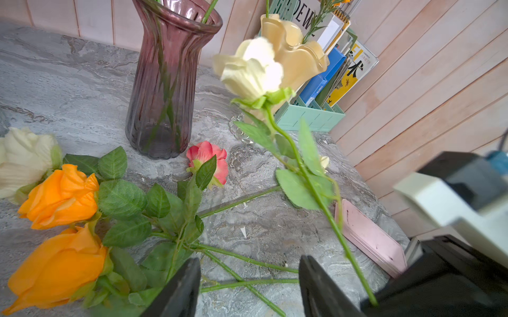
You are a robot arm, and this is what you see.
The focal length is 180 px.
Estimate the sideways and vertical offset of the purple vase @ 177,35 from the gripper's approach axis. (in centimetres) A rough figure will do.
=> left by 7, up by 11
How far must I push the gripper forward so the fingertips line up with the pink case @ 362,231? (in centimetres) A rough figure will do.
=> 24
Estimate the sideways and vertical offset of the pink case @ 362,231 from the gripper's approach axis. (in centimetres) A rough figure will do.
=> right by 27, down by 24
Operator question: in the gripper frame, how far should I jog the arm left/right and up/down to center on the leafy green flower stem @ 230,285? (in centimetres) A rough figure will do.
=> left by 3, down by 17
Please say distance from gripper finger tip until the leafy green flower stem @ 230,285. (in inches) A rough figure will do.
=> 7
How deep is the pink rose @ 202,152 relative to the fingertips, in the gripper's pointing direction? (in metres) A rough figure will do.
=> 0.21
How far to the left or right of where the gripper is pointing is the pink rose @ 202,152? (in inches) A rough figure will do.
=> left by 3
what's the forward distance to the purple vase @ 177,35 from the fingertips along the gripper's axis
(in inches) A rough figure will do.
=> 6
